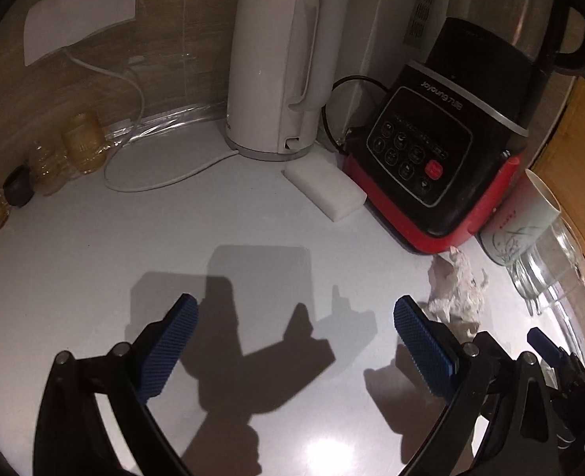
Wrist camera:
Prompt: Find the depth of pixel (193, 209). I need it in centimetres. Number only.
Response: 26.7

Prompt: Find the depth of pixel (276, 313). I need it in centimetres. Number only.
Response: 20.7

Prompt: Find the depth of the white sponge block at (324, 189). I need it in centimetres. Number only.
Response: 28.9

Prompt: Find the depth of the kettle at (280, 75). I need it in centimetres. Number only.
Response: 24.0

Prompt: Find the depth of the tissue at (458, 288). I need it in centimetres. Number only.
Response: 20.6

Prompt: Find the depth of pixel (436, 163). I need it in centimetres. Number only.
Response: 20.7

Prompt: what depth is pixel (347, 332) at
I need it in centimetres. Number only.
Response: 20.4

